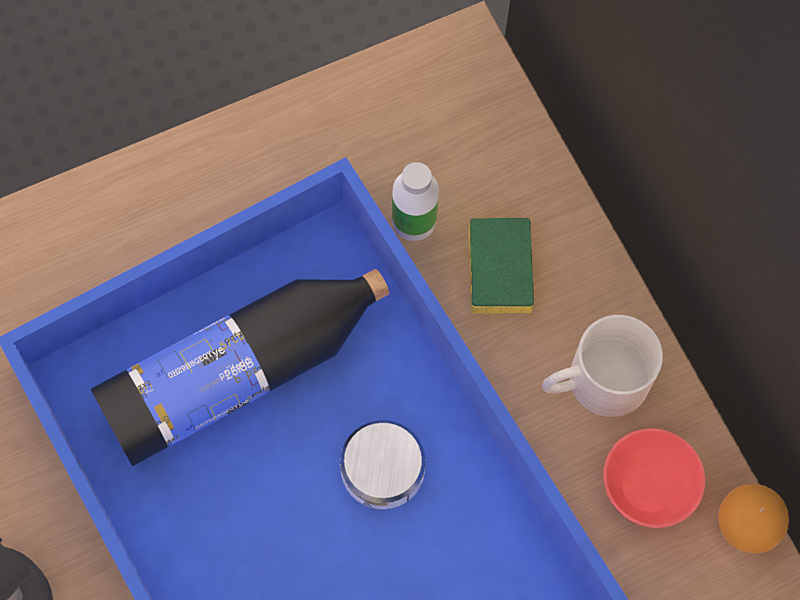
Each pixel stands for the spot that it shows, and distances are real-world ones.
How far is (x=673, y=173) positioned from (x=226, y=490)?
1.813ft

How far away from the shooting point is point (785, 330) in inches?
59.08

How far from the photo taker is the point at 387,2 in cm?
262.9

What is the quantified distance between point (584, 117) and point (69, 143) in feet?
3.423

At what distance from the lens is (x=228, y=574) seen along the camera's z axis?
1568 mm

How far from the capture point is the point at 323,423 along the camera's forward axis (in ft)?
5.331

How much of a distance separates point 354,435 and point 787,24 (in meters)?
0.600

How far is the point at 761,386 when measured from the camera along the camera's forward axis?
5.312 ft

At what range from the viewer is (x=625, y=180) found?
1747mm

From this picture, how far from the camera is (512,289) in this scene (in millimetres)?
1654

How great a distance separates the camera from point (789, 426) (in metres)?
1.592

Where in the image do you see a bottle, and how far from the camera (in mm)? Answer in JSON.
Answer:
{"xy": [415, 202], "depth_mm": 1623}

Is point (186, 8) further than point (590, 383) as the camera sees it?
Yes

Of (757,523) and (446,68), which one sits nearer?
(757,523)

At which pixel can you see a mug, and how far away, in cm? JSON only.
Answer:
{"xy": [612, 366], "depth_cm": 165.1}

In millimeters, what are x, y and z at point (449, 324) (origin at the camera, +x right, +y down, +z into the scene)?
(50, 25, 1589)

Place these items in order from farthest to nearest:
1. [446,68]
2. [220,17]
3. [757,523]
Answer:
[220,17] → [446,68] → [757,523]

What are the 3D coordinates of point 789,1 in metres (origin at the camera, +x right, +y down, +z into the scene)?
(0.301, -0.231, 1.228)

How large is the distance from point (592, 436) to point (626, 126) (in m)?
0.329
